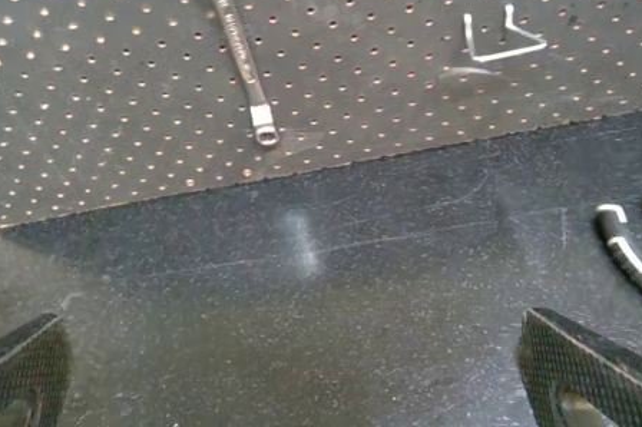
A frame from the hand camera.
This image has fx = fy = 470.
Query: My fingers need to get to the wrench at (235,33). Left or right, up or down, forward or back, by how much each in cm?
Result: 4.8 left / 1.7 up / 24.5 forward
